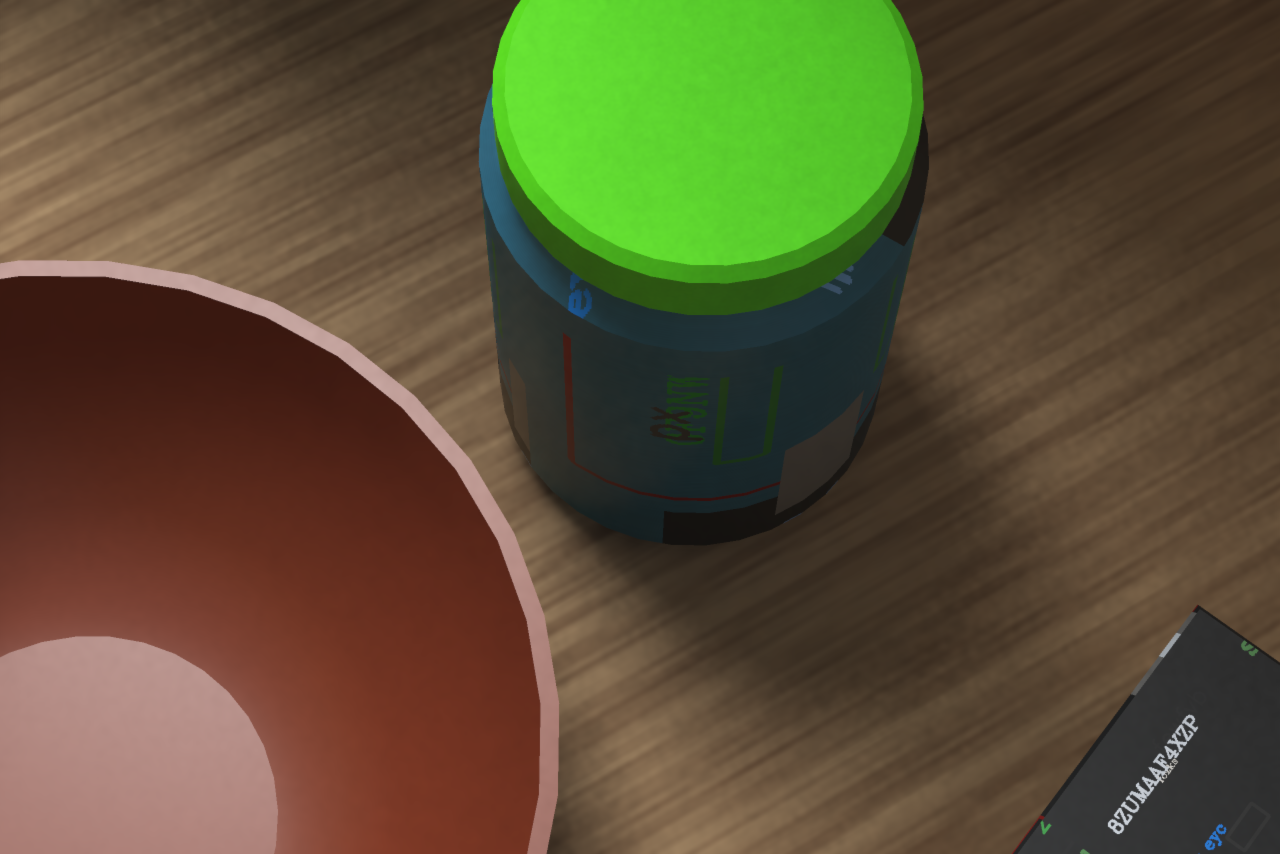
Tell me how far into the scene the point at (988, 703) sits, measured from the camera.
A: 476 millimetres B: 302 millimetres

A: 476 millimetres

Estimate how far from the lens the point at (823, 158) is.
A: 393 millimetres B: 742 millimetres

A: 393 millimetres

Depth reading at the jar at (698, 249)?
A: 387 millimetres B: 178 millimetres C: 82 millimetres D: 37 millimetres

A: 387 millimetres

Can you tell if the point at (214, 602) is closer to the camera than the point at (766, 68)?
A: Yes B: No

B: No

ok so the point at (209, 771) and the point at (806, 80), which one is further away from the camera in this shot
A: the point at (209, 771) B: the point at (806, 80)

A: the point at (209, 771)

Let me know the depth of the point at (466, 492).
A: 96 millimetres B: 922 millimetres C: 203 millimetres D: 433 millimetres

D: 433 millimetres

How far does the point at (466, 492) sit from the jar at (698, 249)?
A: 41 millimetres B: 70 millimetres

B: 70 millimetres

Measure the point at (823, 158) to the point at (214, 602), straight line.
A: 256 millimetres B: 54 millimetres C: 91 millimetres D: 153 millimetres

D: 153 millimetres

